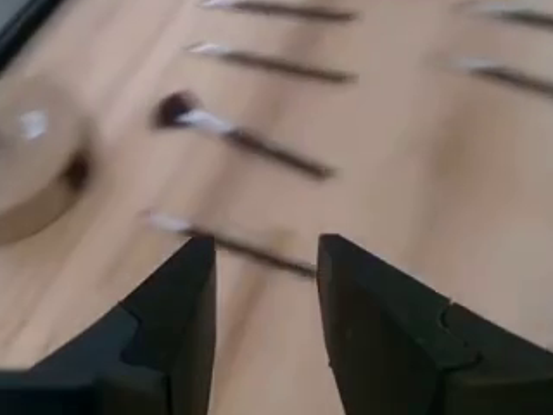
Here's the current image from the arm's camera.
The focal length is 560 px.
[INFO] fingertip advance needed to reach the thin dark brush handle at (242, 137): 29 centimetres
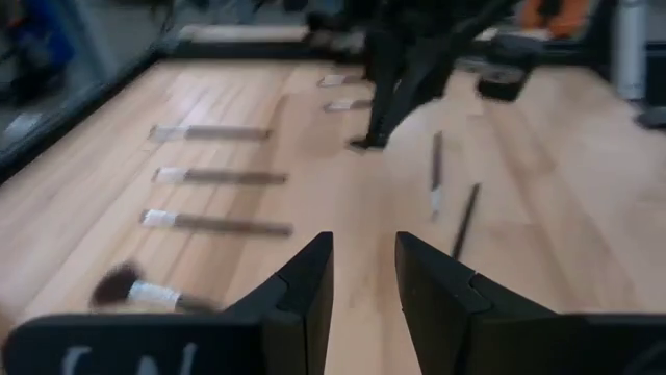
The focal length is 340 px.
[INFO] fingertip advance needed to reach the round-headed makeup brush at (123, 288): 11 centimetres
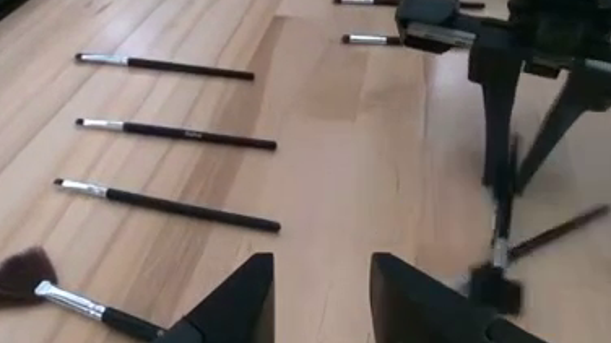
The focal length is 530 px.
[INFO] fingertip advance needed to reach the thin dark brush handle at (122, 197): 19 centimetres
